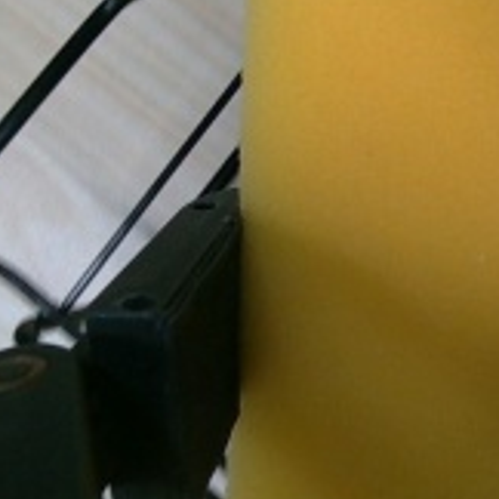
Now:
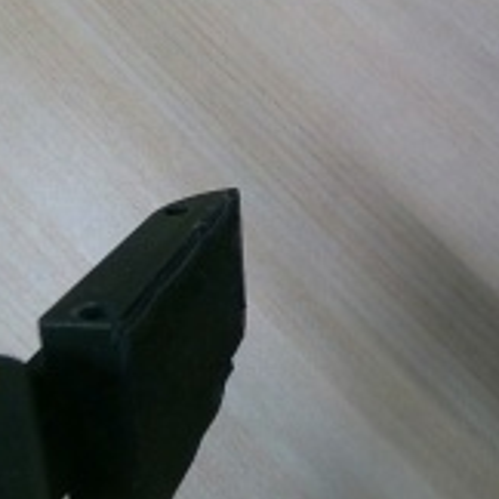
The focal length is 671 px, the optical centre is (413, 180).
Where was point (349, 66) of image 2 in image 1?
out of view
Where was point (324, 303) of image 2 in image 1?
out of view
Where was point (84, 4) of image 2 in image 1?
out of view
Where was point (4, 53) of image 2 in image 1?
out of view
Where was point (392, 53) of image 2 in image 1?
out of view
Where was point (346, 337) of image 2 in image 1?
out of view
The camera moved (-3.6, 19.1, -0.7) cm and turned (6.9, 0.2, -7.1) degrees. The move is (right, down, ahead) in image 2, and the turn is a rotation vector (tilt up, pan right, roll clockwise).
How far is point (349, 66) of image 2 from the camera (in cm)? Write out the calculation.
In image 1: out of view, so can't triangulate
Depth: about 14.8 cm
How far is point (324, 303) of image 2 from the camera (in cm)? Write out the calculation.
In image 1: out of view, so can't triangulate
Depth: about 13.9 cm
